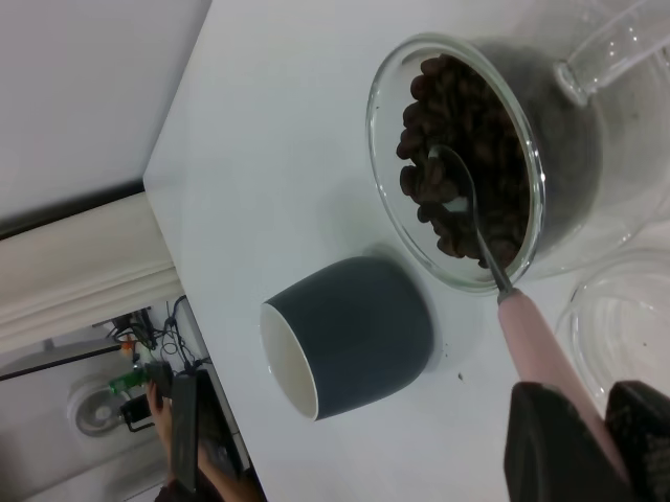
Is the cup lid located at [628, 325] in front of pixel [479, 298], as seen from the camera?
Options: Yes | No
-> Yes
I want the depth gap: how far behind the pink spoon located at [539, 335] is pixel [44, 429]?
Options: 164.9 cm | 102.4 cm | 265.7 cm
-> 265.7 cm
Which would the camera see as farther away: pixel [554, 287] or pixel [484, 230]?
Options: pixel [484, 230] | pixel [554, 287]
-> pixel [554, 287]
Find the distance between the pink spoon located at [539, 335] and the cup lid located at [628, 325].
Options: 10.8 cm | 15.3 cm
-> 15.3 cm
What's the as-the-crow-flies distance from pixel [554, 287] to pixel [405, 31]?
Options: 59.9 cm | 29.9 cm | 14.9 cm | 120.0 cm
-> 14.9 cm
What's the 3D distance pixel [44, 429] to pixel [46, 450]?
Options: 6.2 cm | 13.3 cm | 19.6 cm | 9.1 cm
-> 9.1 cm
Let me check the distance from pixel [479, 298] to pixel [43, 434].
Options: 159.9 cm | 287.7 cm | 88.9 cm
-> 287.7 cm
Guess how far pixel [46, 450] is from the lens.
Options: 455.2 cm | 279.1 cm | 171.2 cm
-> 279.1 cm
